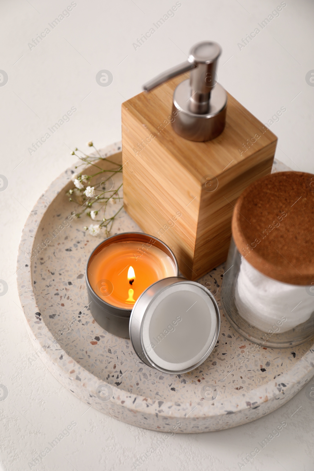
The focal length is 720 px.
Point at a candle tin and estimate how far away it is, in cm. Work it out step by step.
Position in the image: (107, 309)
Opposite edges: (102, 327), (141, 233)
Span in the image = √((141 − 102)² + (327 − 233)²) = 102 px
Physical span ≈ 6.9 cm
Distance from the camera = focal length × physical span ÷ span in the image = 720 × 6.9 ÷ 102 = 48.7 cm
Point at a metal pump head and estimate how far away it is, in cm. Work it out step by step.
Position in the image: (197, 93)
Opposite edges: (196, 44), (198, 140)
Span in the image = √((198 − 196)² + (140 − 44)²) = 96 px
Physical span ≈ 5.9 cm
Distance from the camera = focal length × physical span ÷ span in the image = 720 × 5.9 ÷ 96 = 44.2 cm
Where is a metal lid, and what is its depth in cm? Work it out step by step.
Position in the image: (174, 325)
Opposite edges: (159, 371), (189, 281)
Span in the image = √((189 − 159)² + (371 − 281)²) = 95 px
Physical span ≈ 6.0 cm
Distance from the camera = focal length × physical span ÷ span in the image = 720 × 6.0 ÷ 95 = 45.5 cm
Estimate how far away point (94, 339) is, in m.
0.497
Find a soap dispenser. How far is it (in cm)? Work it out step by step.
Position in the image: (191, 159)
Opposite edges: (189, 278), (195, 45)
Span in the image = √((195 − 189)² + (278 − 45)²) = 233 px
Physical span ≈ 15.1 cm
Distance from the camera = focal length × physical span ÷ span in the image = 720 × 15.1 ÷ 233 = 46.7 cm
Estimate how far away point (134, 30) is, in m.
0.700
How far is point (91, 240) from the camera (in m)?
0.546
